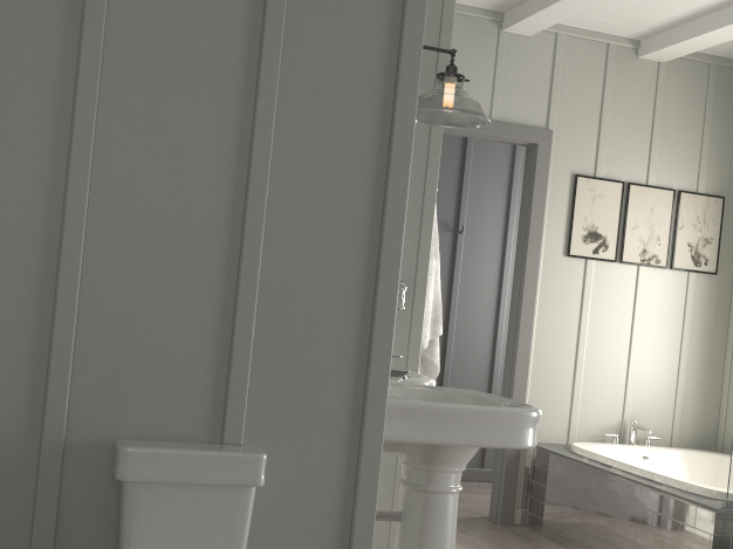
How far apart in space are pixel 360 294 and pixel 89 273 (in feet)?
2.08

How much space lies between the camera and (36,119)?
2.28 m

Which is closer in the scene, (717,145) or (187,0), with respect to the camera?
(187,0)

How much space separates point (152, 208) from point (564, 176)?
380cm

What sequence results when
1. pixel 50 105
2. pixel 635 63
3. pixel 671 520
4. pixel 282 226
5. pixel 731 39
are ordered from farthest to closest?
pixel 635 63, pixel 731 39, pixel 671 520, pixel 282 226, pixel 50 105

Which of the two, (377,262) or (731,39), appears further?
(731,39)

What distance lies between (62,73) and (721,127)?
471 cm

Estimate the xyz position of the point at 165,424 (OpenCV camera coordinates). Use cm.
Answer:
(-46, 34, 237)

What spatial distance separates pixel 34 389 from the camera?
7.47 feet

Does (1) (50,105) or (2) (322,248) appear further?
(2) (322,248)

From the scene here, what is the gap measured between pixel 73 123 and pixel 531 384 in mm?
3888

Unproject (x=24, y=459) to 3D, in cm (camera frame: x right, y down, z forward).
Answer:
(-75, 41, 227)

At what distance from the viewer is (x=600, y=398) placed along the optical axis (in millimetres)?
5856

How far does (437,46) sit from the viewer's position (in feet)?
14.6

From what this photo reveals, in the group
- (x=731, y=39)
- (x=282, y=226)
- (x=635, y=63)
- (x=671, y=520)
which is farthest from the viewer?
(x=635, y=63)

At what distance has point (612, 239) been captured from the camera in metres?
5.86

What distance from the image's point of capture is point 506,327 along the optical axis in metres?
7.11

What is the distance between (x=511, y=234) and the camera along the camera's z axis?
7102 mm

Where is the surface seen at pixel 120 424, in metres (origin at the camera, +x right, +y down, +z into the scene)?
(-0.56, 0.34, 2.33)

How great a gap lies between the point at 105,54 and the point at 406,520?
1.52 m

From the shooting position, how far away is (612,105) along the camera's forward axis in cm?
587

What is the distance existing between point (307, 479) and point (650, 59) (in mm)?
4234

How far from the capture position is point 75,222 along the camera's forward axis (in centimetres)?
229
